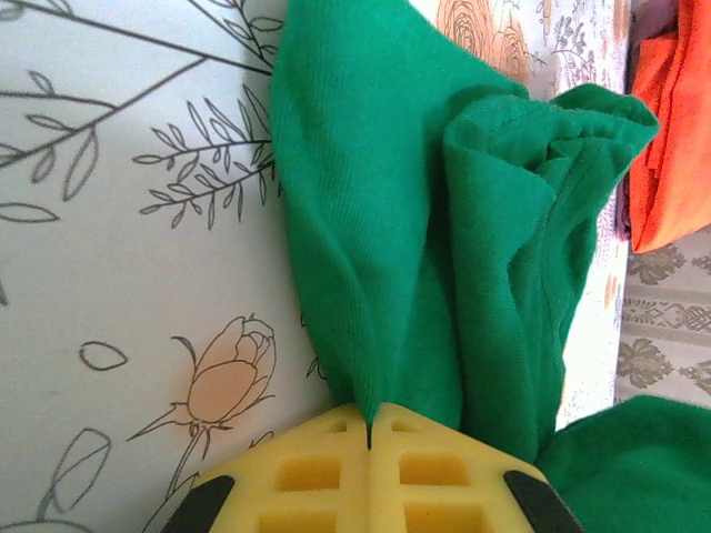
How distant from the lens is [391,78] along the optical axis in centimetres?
8.2

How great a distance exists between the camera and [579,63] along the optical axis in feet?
0.805

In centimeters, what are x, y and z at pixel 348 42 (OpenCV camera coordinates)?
(-0.2, -3.8, 7.2)

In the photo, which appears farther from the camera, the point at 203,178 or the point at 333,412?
the point at 333,412

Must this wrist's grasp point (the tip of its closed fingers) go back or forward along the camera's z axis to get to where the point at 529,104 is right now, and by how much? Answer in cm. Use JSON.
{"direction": "forward", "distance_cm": 3.2}

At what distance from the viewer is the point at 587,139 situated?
6.05 inches

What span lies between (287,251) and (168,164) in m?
0.026

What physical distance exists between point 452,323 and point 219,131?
0.228ft

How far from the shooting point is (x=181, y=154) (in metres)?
0.062

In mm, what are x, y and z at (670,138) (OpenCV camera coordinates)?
(263, -109, 362)

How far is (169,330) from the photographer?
0.063 m

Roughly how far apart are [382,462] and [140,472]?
0.116 ft

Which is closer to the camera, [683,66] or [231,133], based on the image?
[231,133]

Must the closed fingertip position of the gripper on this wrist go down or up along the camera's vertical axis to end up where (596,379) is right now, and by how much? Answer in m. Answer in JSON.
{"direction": "down", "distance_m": 0.072}

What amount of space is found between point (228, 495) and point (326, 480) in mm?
19

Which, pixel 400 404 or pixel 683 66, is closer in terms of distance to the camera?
pixel 400 404

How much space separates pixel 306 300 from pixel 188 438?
3.0cm

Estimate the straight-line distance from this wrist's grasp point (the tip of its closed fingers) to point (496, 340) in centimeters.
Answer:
3.6

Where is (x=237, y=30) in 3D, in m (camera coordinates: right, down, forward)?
(-0.019, -0.037, 0.067)

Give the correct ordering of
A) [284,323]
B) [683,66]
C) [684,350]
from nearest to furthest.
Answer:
1. [284,323]
2. [683,66]
3. [684,350]

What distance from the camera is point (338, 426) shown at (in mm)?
82

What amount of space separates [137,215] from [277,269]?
2.7 cm

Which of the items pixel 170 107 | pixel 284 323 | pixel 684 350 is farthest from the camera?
pixel 684 350

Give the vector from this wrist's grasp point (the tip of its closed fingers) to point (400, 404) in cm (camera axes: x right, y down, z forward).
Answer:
(0.7, -0.4, 0.1)

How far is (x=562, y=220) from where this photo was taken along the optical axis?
0.157m

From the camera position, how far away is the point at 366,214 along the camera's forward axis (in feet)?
0.261

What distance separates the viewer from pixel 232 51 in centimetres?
6.7
